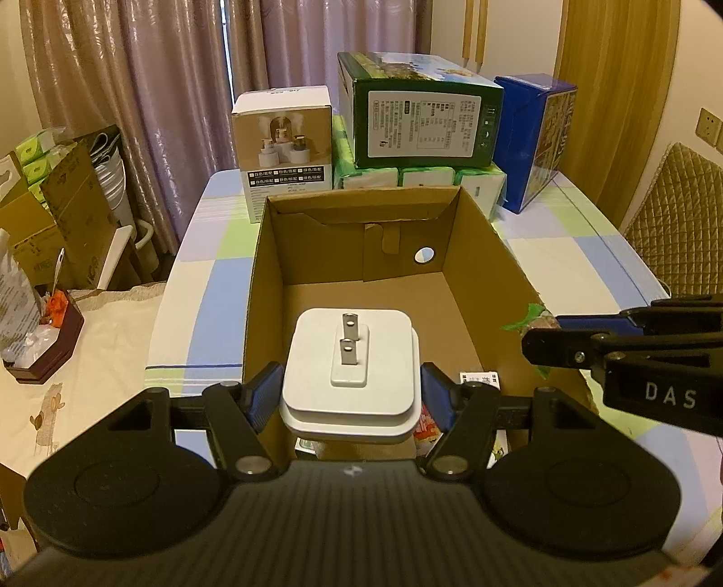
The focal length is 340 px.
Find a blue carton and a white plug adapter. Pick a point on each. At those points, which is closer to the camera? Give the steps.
Blue carton: pixel (538, 102), depth ≈ 39.6 cm
White plug adapter: pixel (352, 384), depth ≈ 12.9 cm
Compare the depths: 12.9 < 39.6
Answer: white plug adapter
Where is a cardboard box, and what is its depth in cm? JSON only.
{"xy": [410, 111], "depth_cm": 38.0}
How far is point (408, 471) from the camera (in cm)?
5.8
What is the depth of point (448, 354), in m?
0.35
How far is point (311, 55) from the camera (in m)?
1.12
